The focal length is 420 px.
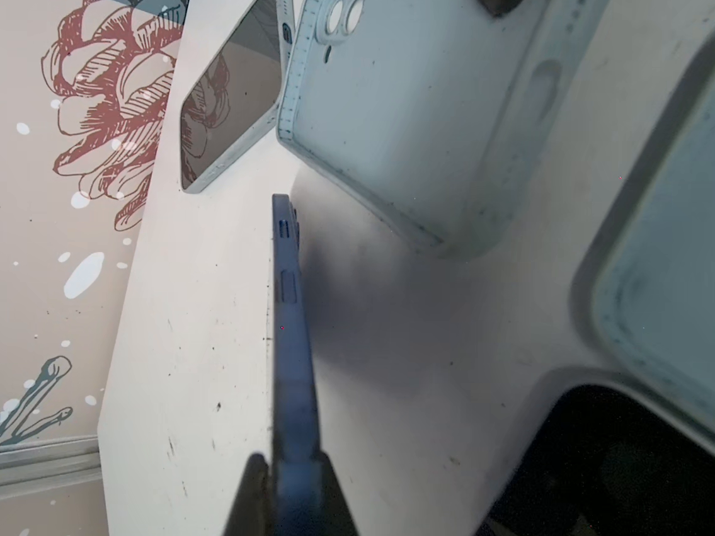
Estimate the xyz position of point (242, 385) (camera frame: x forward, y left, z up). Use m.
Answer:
(0.245, 0.068, -0.063)

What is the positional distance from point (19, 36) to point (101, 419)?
1.439 ft

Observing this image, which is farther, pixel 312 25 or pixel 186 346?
pixel 186 346

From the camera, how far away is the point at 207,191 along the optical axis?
29.6 cm

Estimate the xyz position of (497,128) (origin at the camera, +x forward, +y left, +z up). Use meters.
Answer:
(0.112, -0.034, 0.033)

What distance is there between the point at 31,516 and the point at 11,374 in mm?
175

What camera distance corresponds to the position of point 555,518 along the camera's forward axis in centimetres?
11.1

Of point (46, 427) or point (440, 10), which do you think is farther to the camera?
point (46, 427)

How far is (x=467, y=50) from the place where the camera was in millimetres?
124

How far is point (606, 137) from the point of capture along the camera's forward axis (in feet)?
0.368

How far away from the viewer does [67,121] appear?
0.362 metres

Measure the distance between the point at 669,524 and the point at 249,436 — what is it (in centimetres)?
18.9

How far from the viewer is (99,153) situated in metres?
0.391

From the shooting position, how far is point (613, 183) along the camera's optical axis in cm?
11.1

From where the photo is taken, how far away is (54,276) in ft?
1.411

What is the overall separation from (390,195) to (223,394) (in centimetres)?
17.9

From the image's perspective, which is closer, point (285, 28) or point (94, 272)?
point (285, 28)
